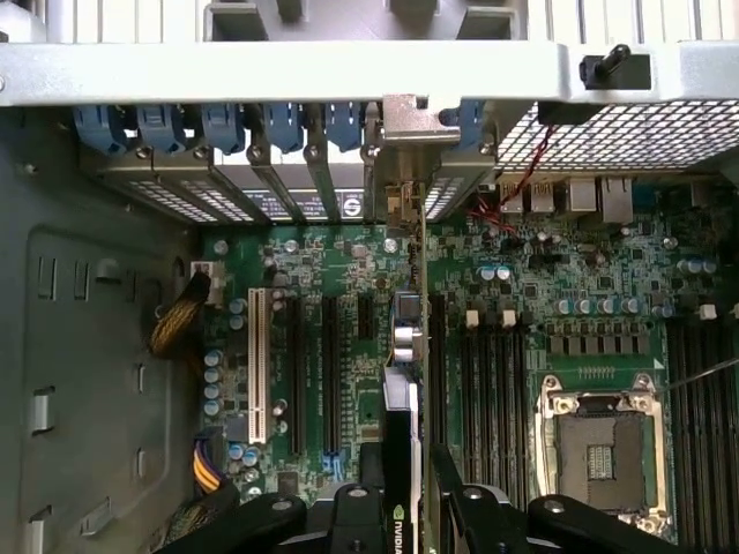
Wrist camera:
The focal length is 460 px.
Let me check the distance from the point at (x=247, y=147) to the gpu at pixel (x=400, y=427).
approx 4 in
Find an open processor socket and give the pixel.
(x=597, y=451)
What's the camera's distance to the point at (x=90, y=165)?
It's about 6 in away.
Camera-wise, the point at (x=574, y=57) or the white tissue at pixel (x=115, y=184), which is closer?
There isn't a white tissue in this view.
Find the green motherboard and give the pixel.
(x=521, y=301)
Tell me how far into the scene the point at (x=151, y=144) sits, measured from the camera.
Its depth is about 6 in.
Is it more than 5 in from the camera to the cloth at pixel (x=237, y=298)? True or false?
No cloth in view, so I can't say.
